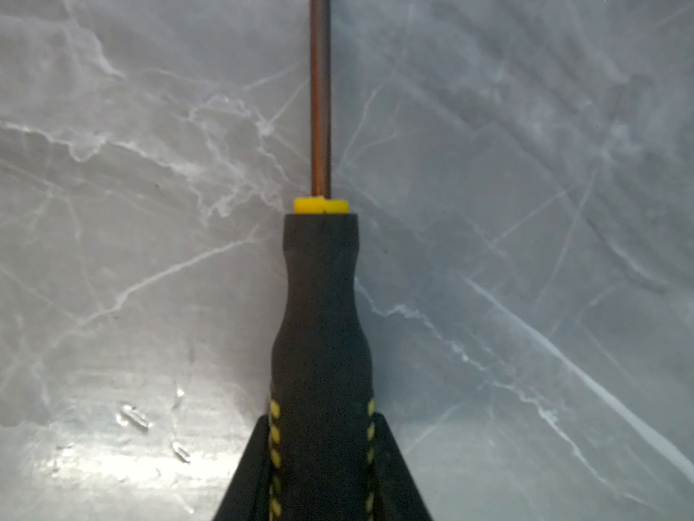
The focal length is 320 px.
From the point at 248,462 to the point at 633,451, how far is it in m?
0.13

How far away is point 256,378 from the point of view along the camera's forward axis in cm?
9.5

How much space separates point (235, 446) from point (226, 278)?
50 millimetres

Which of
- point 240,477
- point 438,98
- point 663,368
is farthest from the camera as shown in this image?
point 663,368

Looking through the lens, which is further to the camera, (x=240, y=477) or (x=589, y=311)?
(x=589, y=311)

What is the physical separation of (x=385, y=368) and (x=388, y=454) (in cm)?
3.0

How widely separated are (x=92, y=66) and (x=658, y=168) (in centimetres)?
15.7

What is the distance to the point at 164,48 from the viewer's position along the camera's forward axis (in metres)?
0.07

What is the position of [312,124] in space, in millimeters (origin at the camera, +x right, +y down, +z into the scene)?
(-9, -33, 82)

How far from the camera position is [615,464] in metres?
0.12

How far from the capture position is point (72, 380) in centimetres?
8.7

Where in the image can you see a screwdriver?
(321, 293)

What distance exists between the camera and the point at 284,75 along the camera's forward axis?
8.0cm

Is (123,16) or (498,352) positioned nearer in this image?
(123,16)

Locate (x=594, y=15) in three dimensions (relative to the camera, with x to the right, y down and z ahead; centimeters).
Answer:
(6.5, -6.1, 8.9)

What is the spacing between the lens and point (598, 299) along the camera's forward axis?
0.347ft

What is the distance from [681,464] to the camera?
0.12 metres

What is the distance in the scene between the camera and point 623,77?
93 mm
